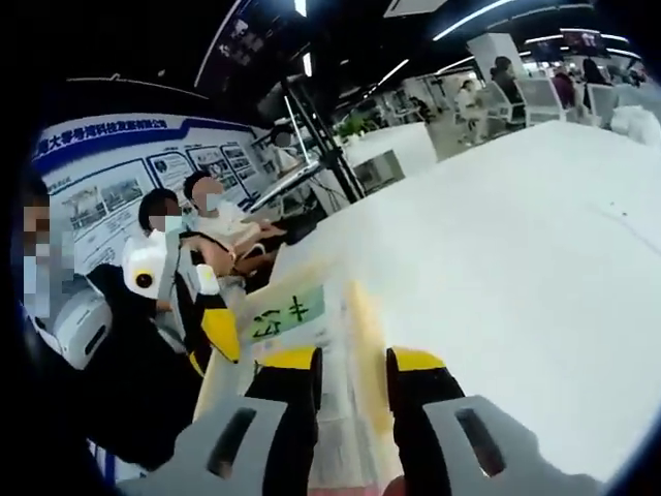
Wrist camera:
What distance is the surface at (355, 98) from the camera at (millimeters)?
4004 millimeters.
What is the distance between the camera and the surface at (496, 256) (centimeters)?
22.2 centimeters.
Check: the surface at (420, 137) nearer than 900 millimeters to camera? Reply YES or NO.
NO.
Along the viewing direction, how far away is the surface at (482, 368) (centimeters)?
13.9 centimeters.
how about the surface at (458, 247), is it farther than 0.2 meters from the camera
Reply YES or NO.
YES.
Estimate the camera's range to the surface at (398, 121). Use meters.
4.284 meters.
